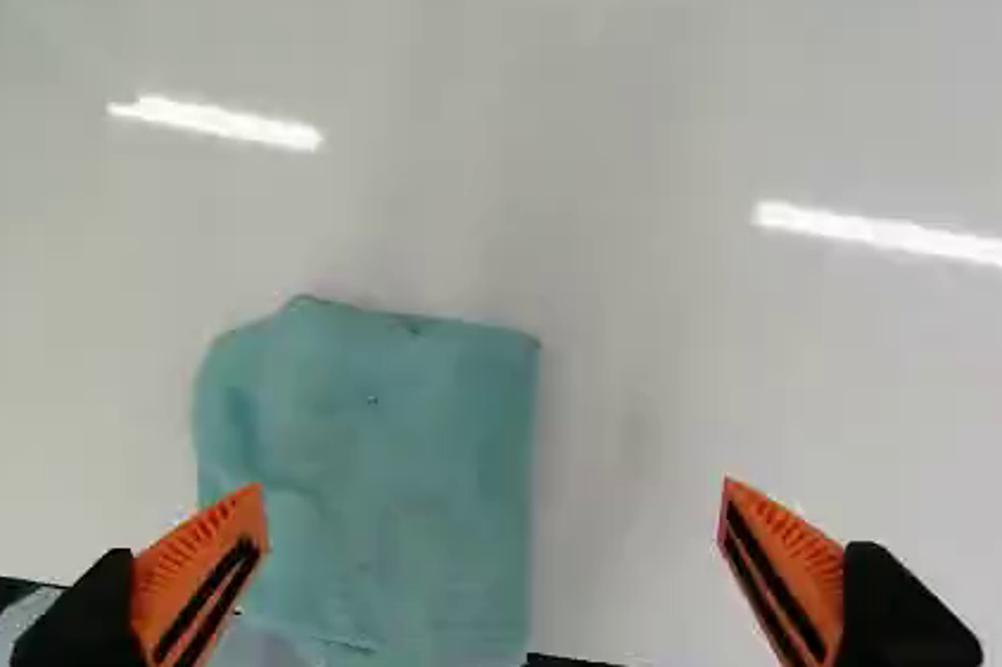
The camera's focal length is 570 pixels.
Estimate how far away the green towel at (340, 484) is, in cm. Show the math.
Actual size ≈ 18.8 cm
Edge pixels: (200, 479), (528, 491)
Size in pixels = √((528 − 200)² + (491 − 479)²) = 328 px
Distance from the camera = focal length × actual size ÷ size in pixels = 570 × 18.8 ÷ 328 = 32.7 cm
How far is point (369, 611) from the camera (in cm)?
30.9
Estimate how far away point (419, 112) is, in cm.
35.1
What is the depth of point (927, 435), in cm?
33.8
